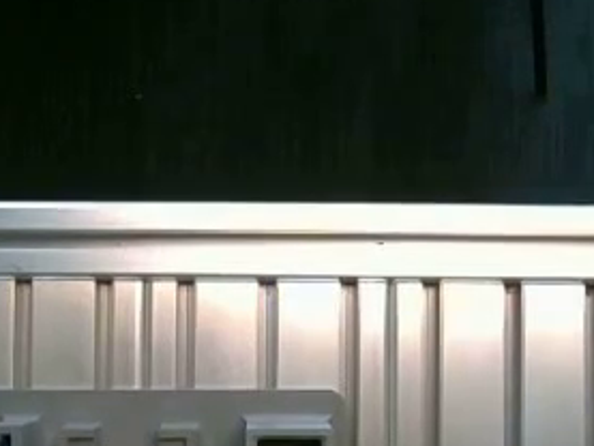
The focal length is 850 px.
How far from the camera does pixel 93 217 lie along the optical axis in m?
0.41

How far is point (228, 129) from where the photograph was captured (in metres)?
1.23

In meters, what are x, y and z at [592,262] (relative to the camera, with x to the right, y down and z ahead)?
(0.144, 0.020, 0.419)

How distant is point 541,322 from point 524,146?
857 mm

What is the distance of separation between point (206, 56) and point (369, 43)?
234 millimetres

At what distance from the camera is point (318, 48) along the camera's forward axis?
124.9cm

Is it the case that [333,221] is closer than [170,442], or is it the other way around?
[170,442]

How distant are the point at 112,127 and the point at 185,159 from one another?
0.12m

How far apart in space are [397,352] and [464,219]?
72 mm

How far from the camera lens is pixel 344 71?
1.25m

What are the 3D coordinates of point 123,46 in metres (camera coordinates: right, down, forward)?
(-0.251, -0.253, 1.248)

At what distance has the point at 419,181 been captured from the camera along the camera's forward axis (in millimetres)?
1223

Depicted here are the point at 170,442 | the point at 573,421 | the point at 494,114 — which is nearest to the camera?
the point at 170,442

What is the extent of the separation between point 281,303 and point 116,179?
851 millimetres

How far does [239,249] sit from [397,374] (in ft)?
0.32

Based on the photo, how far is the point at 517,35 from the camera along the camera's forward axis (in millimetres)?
1257

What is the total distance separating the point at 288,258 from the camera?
0.41m

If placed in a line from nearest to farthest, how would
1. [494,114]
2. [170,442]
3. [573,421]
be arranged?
[170,442] < [573,421] < [494,114]

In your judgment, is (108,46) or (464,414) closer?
(464,414)

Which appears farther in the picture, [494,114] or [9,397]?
[494,114]

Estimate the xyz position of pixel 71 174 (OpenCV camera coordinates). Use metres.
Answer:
(-0.323, -0.068, 1.219)

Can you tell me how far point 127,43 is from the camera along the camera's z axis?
1.25 m

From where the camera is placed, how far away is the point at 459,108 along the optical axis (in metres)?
1.24
